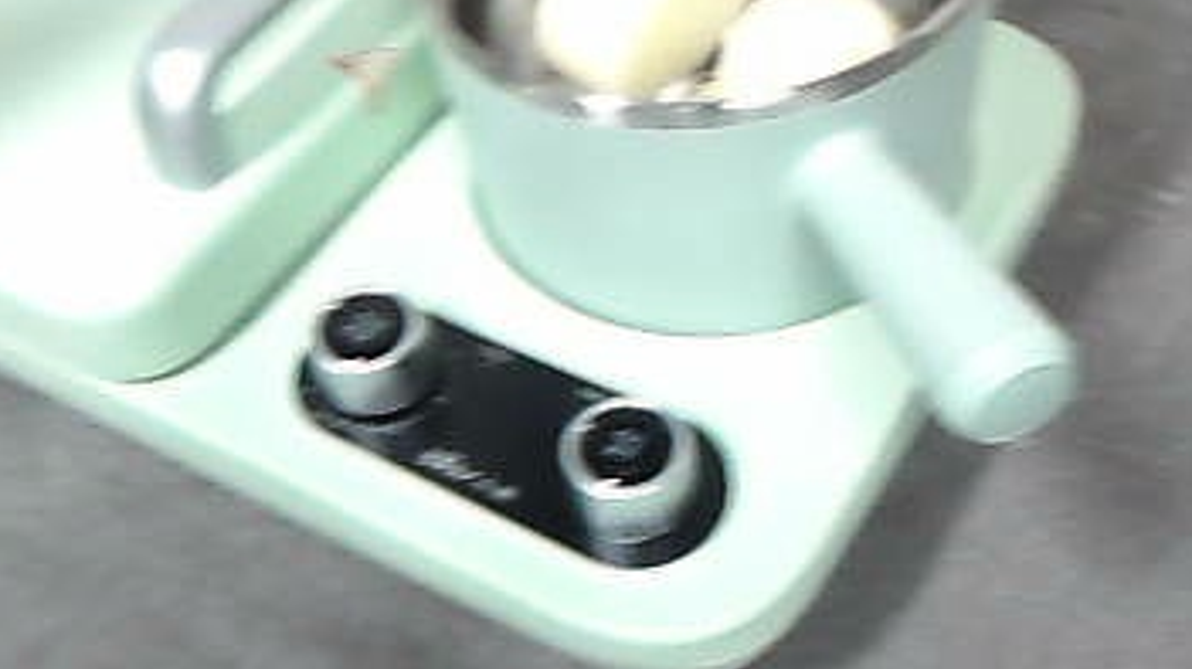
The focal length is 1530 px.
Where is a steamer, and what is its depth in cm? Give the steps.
Location: (697, 62)
Edge pixels: (472, 152), (972, 80)
Apparent size = √((972 - 472)² + (152 - 80)²) = 505 px
True size ≈ 13.2 cm
Depth = focal length × true size / apparent size = 1530 × 13.2 / 505 = 40.0 cm
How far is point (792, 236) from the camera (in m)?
0.396
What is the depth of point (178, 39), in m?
0.432
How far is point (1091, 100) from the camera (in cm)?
54.6
